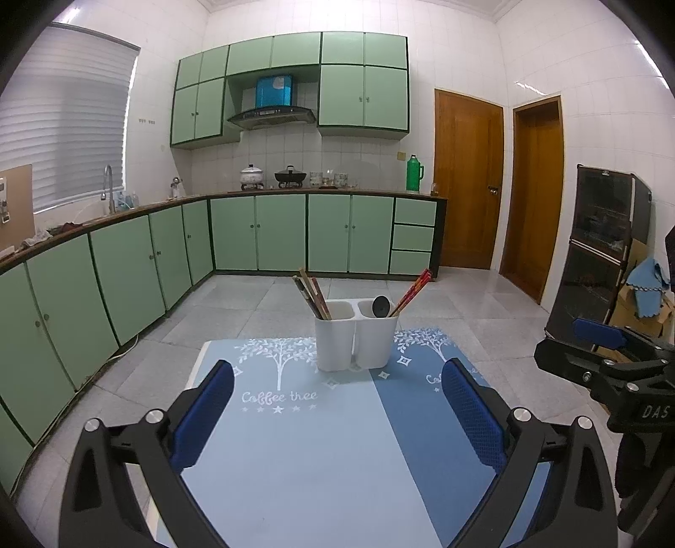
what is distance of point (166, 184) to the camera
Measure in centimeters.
203
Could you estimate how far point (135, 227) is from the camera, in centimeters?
116
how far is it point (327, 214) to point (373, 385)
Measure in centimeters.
184
